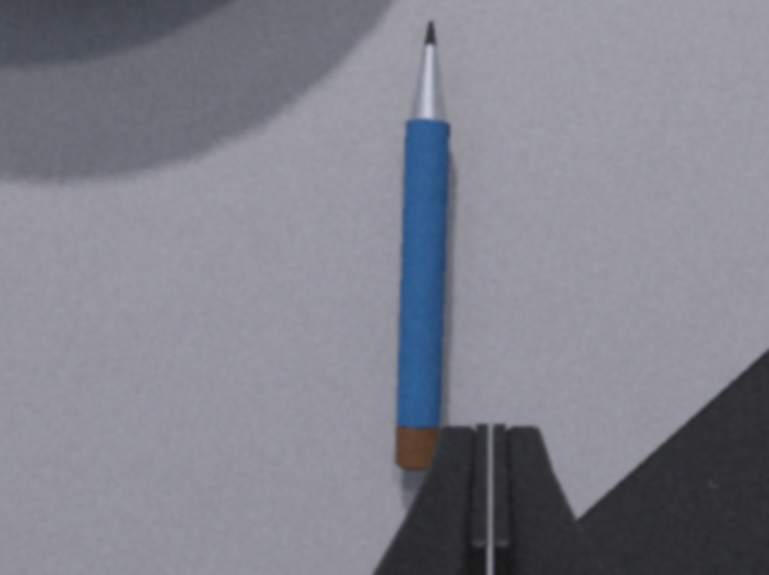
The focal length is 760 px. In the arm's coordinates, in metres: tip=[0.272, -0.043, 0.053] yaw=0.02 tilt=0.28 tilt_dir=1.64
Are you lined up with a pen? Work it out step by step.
Pen: at (422, 266)
Spot straight below the gripper: (493, 418)
Offset right in the picture ≈ -0.016 m
Offset up in the picture ≈ 0.034 m
Picture right, in the arm's axes = (cos(yaw), sin(yaw)) = (cos(0.02), sin(0.02)) = (1.000, 0.020)
Picture up, in the arm's axes = (-sin(yaw), cos(yaw)) = (-0.020, 1.000)
Move = offset right × picture right + offset up × picture up = -0.016 × (1.000, 0.020) + 0.034 × (-0.020, 1.000) = (-0.017, 0.034) m
Target = tip + move = (0.272, -0.043) + (-0.017, 0.034) = (0.255, -0.009) m
Distance to move = √((-0.017)² + 0.034²) = 0.038 m
Lined up (within 0.02 m)? 0.038 ≥ 0.02, so no
